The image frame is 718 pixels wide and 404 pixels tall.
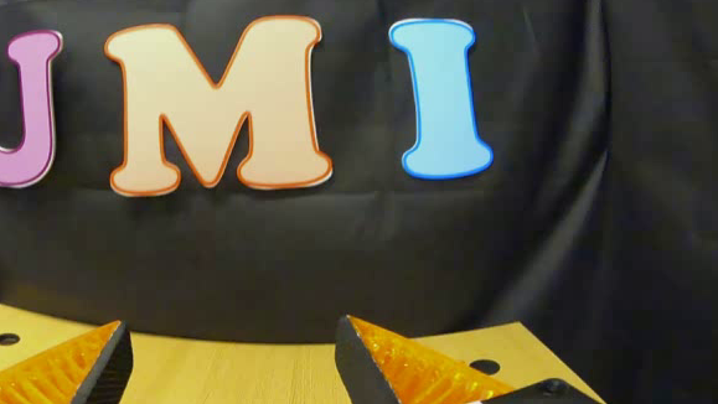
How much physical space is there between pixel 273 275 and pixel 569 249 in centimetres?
57.6

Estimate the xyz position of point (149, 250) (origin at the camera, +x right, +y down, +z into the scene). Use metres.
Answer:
(-0.329, 0.099, 0.571)

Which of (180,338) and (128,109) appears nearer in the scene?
(128,109)

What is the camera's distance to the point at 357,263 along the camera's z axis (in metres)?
0.643

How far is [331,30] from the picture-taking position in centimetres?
51.4

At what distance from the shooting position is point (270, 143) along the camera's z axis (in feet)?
1.805

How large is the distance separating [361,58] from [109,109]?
0.385 meters

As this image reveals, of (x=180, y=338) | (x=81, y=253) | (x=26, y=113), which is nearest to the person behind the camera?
(x=26, y=113)

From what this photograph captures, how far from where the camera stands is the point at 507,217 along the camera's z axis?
673 mm

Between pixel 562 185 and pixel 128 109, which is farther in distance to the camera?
pixel 562 185

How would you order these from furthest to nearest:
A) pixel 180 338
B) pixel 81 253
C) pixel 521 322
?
1. pixel 521 322
2. pixel 180 338
3. pixel 81 253

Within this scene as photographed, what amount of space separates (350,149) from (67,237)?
0.490 m

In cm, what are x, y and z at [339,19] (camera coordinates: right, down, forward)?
(-1.4, -28.9, 50.8)

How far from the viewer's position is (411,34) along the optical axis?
0.533 m

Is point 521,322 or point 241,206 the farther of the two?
point 521,322

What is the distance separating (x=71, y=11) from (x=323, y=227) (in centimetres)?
55.1

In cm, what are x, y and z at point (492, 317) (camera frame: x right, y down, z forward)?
(29.0, 27.0, 76.1)

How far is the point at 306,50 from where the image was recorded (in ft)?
1.688

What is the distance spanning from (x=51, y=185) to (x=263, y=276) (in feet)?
1.282

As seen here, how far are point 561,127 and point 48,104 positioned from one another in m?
0.875

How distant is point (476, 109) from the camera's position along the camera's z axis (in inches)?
23.41

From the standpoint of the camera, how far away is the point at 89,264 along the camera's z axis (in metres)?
0.549

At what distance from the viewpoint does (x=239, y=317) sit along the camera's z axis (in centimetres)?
64.2
